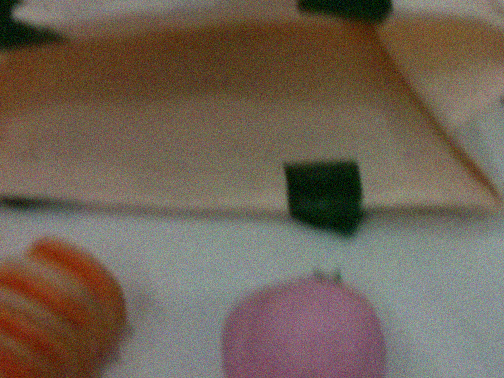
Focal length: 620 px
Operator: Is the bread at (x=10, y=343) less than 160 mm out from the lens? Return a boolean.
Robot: False
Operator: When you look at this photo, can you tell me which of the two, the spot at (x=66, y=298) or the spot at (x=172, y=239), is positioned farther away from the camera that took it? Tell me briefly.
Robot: Probably the spot at (x=172, y=239).
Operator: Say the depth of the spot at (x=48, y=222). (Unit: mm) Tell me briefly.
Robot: About 302 mm.
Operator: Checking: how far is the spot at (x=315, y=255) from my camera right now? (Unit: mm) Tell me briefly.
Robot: 293 mm or so.
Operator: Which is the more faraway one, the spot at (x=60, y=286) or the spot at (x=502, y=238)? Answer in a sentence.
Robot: I'd go with the spot at (x=502, y=238).
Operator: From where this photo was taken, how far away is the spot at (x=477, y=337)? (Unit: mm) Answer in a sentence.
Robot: I'd say 264 mm.
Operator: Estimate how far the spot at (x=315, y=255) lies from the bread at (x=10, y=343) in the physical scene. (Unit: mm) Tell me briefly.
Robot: Close to 140 mm.
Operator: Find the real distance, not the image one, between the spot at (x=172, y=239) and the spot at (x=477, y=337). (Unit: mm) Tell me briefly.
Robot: About 144 mm apart.
